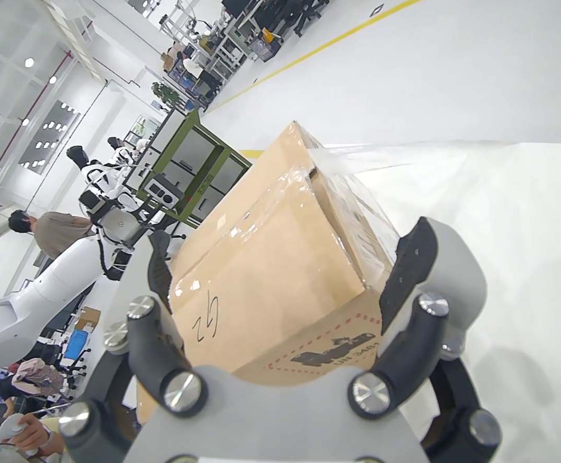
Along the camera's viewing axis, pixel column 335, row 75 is 1.95 m out.
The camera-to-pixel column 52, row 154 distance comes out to 4.87 m.
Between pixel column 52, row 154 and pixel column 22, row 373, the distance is 4.31 m.
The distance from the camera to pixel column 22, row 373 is 2.59 m.
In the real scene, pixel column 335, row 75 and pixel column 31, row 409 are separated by 4.76 m, point to point.
